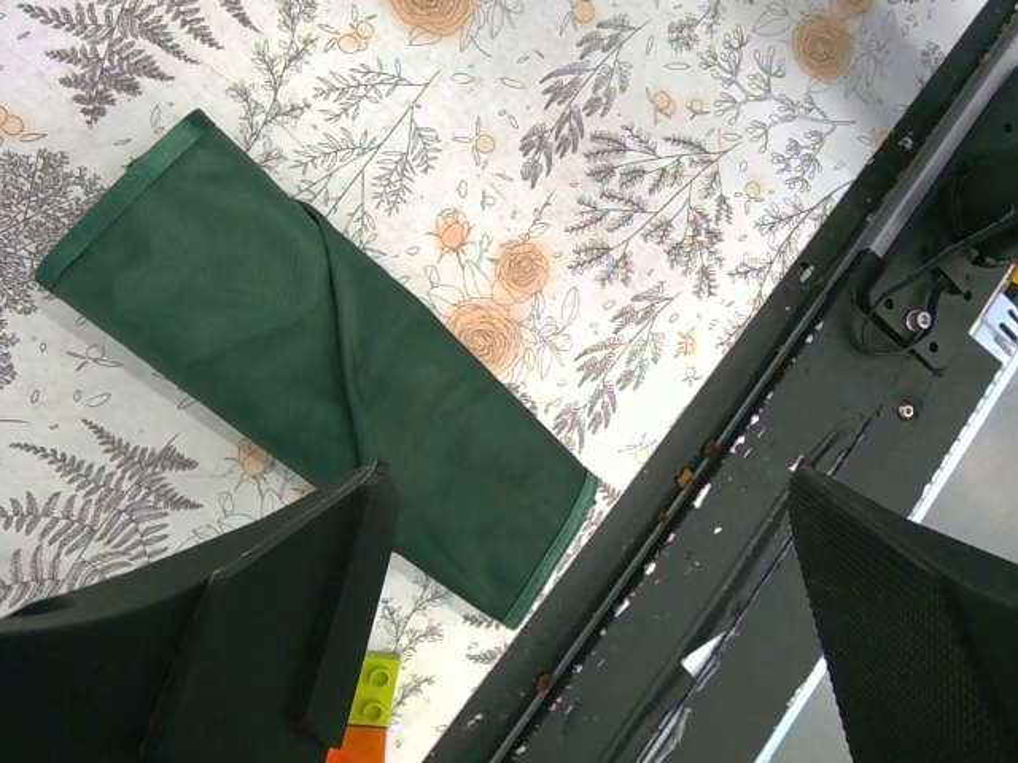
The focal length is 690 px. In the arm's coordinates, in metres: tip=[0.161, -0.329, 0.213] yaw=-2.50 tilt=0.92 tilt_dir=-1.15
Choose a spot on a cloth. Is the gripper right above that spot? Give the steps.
Cloth: pixel (204, 266)
Going straight down, the gripper lands at: (484, 435)
Gap right in the picture ≈ -0.119 m
Gap up in the picture ≈ 0.071 m
Picture right, in the arm's axes = (cos(yaw), sin(yaw)) = (cos(-2.50), sin(-2.50)) = (-0.801, -0.598)
Picture up, in the arm's axes = (-sin(yaw), cos(yaw)) = (0.598, -0.801)
Move = gap right × picture right + gap up × picture up = -0.119 × (-0.801, -0.598) + 0.071 × (0.598, -0.801) = (0.138, 0.014) m
Goal = tip + move = (0.161, -0.329) + (0.138, 0.014) = (0.299, -0.315) m
Length of the move = √(0.138² + 0.014²) = 0.139 m
Lined up (within 0.02 m)? 0.139 ≥ 0.02, so no
